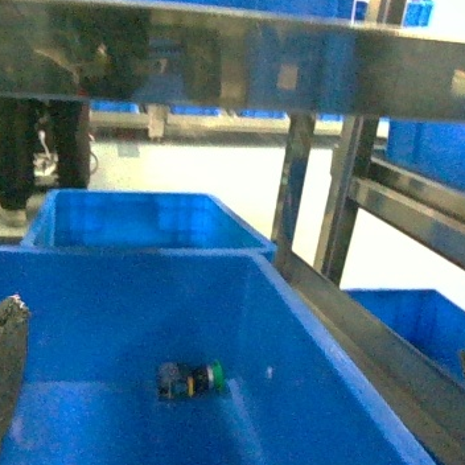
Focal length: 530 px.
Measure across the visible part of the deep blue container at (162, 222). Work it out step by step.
Real size ≈ 33.1 cm
Edge pixels: (37, 216), (251, 227)
Size in the image = sqrt((251 - 37)^2 + (227 - 216)^2) = 214 px
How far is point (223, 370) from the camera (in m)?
0.652
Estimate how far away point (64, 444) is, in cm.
54.1
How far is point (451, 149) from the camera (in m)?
0.942
